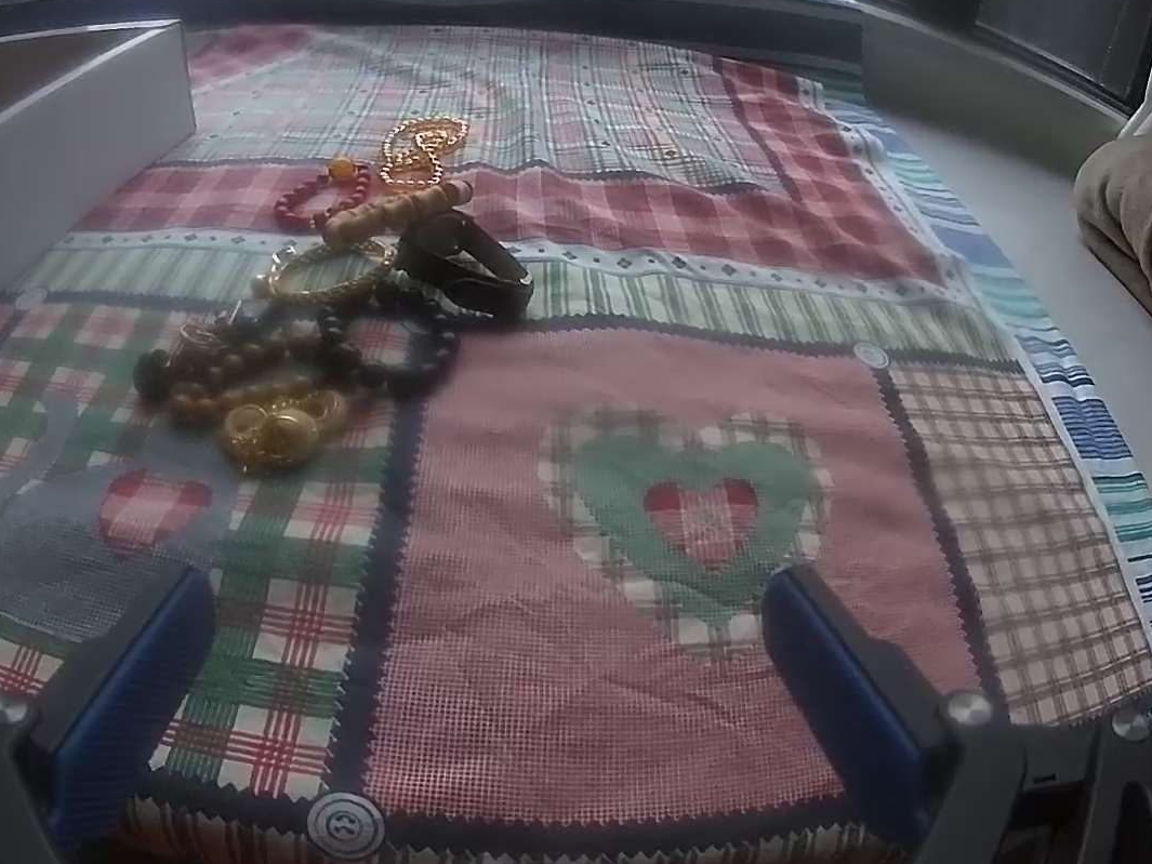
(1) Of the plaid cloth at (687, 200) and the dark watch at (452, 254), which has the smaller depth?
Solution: the dark watch
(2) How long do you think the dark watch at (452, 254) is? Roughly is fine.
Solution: 7 cm
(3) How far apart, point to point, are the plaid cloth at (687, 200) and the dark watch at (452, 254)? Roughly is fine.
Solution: 19 cm
